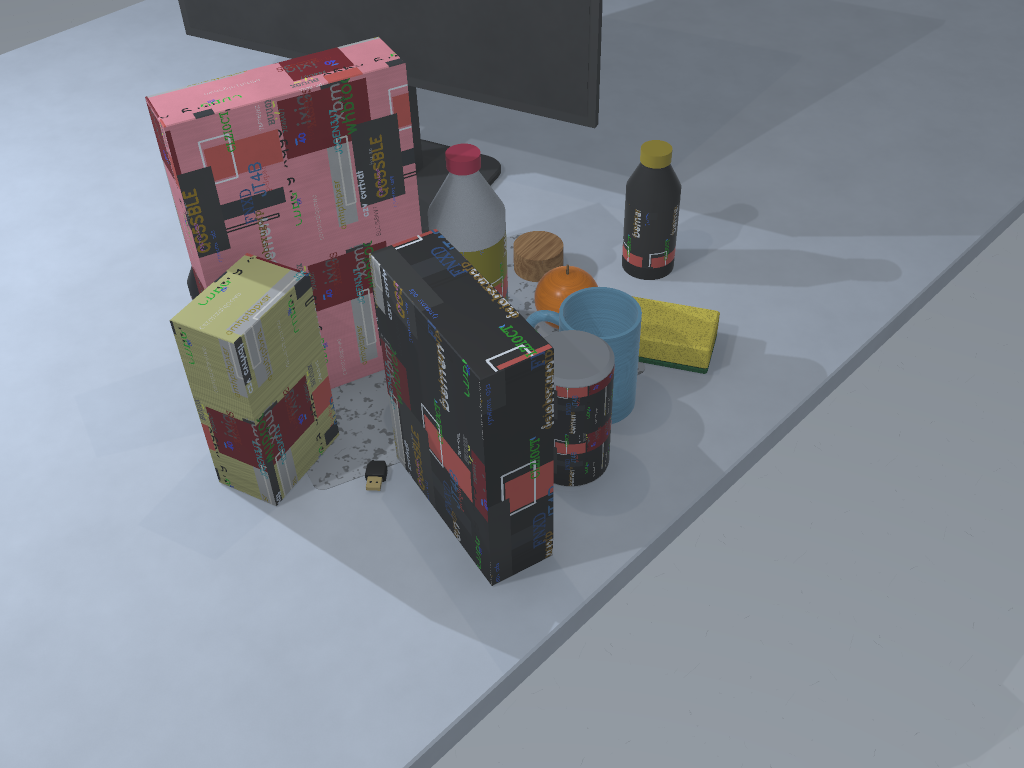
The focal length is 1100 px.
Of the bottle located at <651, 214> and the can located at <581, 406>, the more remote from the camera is the bottle.
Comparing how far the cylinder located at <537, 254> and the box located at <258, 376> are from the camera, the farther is the cylinder.
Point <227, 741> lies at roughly 756 millimetres from the camera.
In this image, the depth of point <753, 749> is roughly 1415 millimetres.
